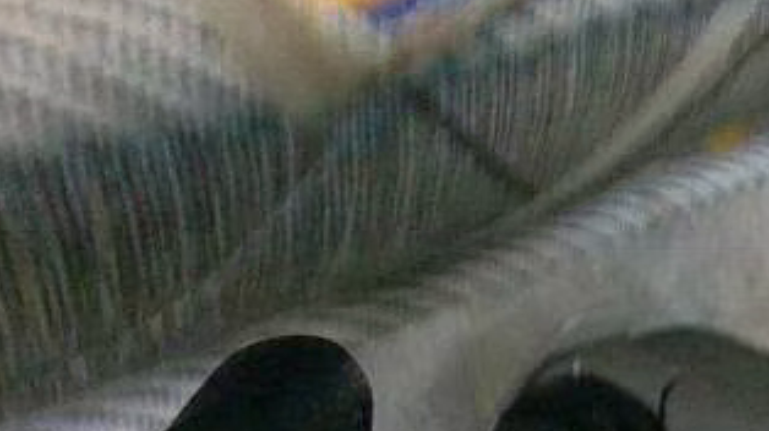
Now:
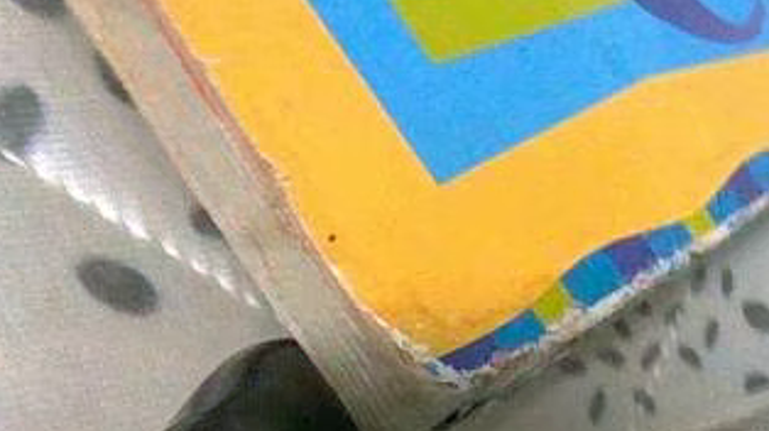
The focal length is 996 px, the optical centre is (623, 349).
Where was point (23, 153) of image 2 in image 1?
out of view
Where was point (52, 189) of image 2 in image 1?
out of view
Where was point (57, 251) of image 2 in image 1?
out of view
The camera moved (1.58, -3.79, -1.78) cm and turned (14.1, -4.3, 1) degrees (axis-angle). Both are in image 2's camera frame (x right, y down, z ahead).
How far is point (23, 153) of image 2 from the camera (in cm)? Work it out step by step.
Match in image 1: out of view, so can't triangulate
Estimated depth ≈ 9.9 cm
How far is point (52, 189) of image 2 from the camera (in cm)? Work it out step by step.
Match in image 1: out of view, so can't triangulate
Estimated depth ≈ 9.9 cm
